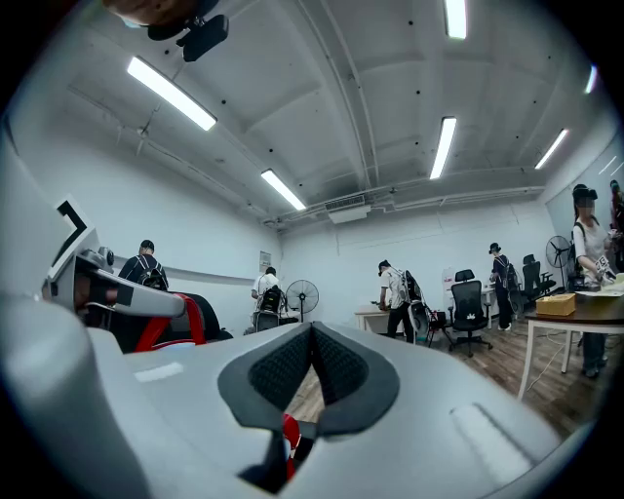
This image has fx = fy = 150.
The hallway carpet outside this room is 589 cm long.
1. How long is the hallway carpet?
589 cm
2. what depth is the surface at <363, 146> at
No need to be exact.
2.3 m, roughly.
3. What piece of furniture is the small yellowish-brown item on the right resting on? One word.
Table
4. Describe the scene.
A wide fisheye view shows a white-walled room with a wooden floor and long bright ceiling lights, seen over a grey gripper with dark padded jaws. Several people wearing backpacks or harnesses stand around the room, some at tables along the walls. Office chairs and large standing fans are also visible.
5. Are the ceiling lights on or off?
They're on
